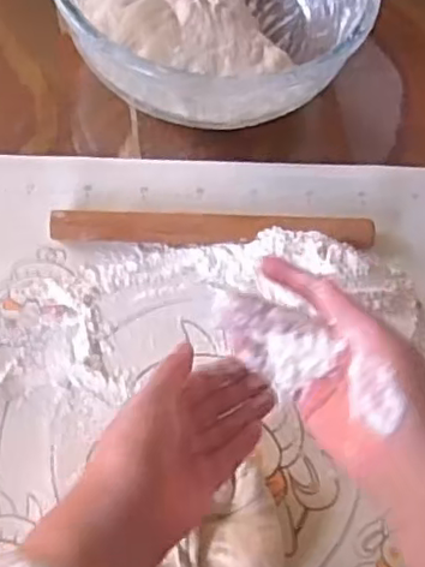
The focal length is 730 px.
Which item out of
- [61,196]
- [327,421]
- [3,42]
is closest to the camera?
[327,421]

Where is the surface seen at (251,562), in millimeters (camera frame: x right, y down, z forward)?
(25, 175, 475)

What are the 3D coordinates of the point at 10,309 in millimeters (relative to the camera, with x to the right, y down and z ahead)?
(-158, 19, 571)

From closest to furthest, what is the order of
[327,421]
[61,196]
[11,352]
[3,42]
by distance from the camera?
1. [327,421]
2. [11,352]
3. [61,196]
4. [3,42]

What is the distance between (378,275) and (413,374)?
0.810ft

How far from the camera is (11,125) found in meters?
0.658

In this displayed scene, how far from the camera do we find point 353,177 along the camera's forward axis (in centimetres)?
66.8

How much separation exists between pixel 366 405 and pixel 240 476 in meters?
0.165

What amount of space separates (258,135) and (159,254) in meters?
0.164

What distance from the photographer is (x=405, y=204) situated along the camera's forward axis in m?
0.659

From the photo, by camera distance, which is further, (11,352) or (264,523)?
(11,352)

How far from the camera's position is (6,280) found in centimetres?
58.1

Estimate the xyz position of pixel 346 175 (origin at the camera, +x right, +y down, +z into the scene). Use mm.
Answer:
(124, -100, 668)

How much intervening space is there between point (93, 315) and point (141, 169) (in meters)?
0.147

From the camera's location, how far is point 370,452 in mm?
373

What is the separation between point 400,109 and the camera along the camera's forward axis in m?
0.717

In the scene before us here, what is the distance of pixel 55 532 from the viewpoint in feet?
1.086

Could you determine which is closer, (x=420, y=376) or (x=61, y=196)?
(x=420, y=376)

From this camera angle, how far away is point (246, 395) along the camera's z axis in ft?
1.508

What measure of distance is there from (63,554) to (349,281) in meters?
0.339

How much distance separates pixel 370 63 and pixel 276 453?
1.357 ft

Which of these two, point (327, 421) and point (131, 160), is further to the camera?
point (131, 160)

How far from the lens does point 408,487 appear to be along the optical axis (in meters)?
0.359
